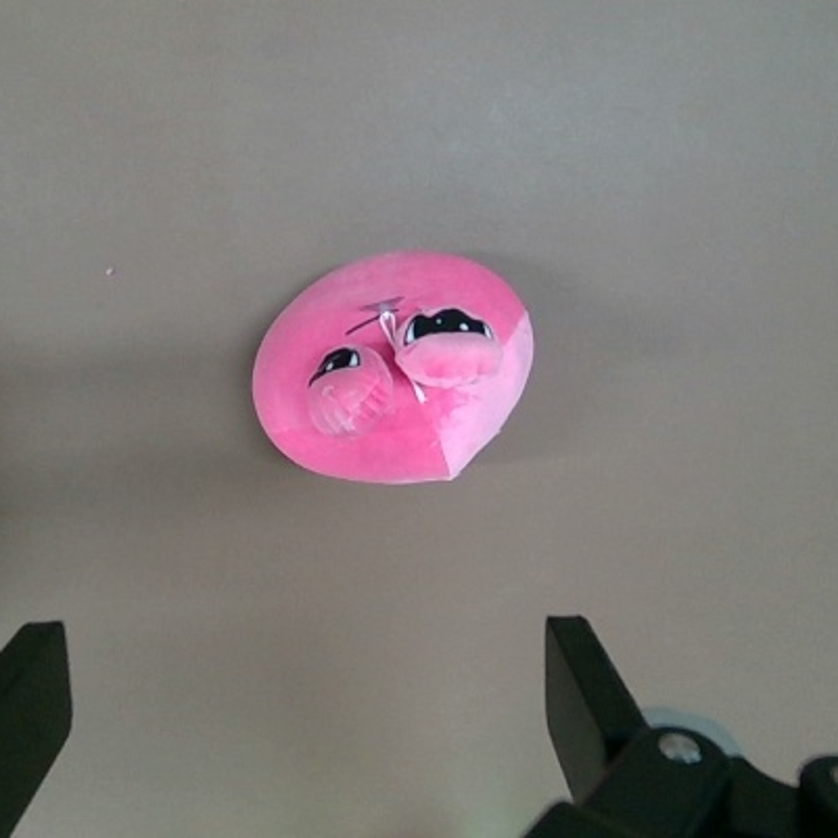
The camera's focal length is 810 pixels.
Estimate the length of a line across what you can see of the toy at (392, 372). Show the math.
Actual span ≈ 15.3 cm
Opposite edges: (392, 253), (392, 481)
Span in the image = 481 - 253 = 228 px
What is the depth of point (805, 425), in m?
0.604
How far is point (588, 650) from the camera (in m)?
0.132
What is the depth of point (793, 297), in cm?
59.0
